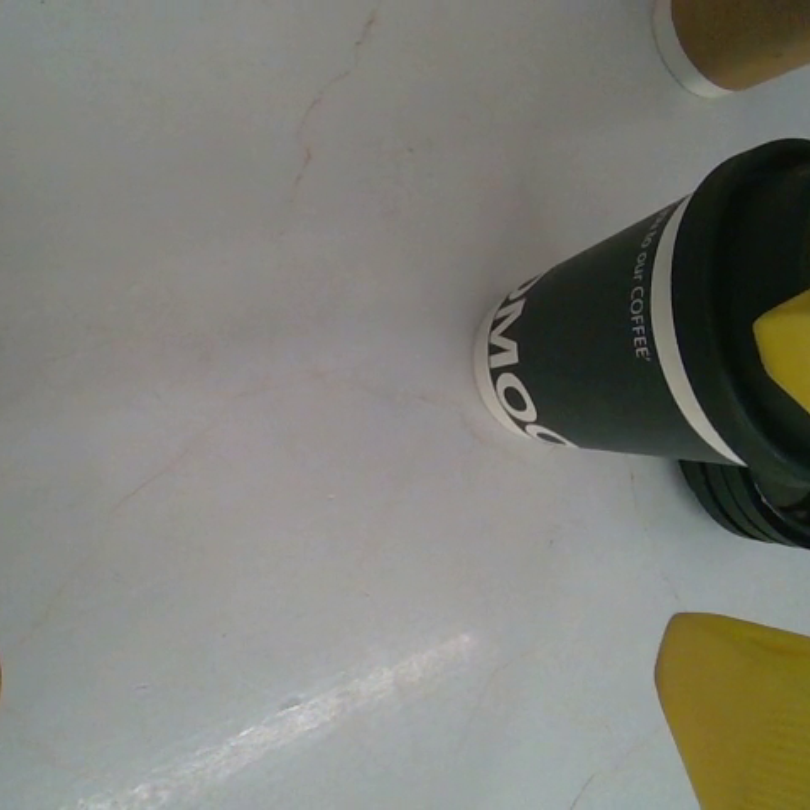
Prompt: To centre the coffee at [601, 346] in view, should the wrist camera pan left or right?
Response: right

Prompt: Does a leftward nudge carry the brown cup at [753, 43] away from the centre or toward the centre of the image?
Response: toward the centre

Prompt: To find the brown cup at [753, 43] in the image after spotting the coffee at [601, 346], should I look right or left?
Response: right

